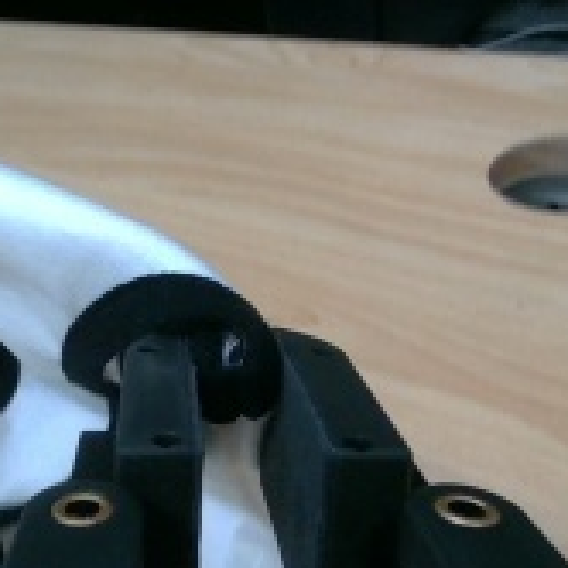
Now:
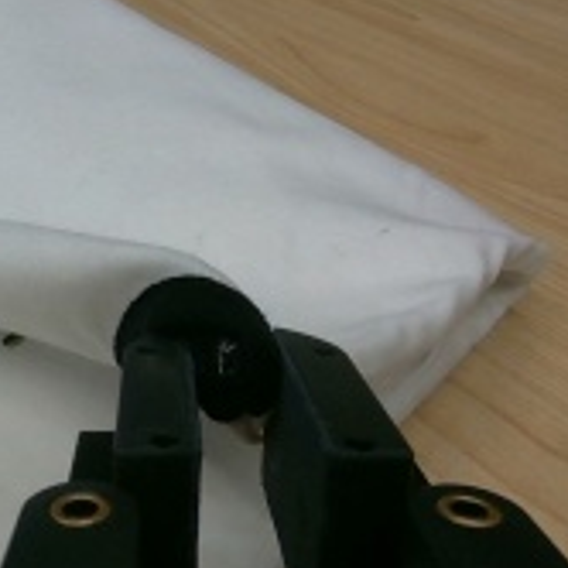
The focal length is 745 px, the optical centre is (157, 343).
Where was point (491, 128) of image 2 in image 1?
hidden
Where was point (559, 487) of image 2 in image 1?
out of view
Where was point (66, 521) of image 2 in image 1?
on the gripper
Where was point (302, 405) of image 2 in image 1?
on the gripper
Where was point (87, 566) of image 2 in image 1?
on the gripper
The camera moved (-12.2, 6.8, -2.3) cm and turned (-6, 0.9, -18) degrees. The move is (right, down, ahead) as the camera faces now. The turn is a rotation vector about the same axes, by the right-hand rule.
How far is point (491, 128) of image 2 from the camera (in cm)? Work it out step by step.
Same point in image 1: hidden, so can't triangulate
Depth ~ 25.7 cm
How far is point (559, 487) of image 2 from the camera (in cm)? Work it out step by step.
Same point in image 1: out of view, so can't triangulate
Depth ~ 16.0 cm
